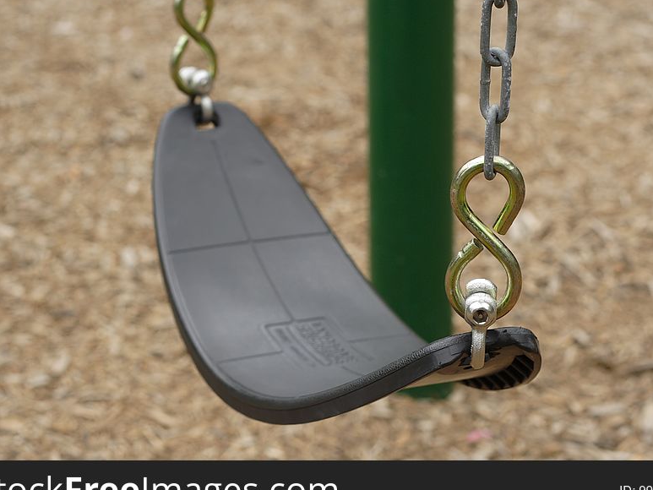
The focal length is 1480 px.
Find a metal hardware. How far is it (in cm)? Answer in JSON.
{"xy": [487, 233], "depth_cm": 68.0}
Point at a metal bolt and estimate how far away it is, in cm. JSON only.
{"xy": [480, 315], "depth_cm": 69.2}
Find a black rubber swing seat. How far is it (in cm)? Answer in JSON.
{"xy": [288, 285], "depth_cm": 102.8}
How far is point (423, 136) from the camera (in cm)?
116.1
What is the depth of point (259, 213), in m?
1.087
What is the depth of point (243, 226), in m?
1.080
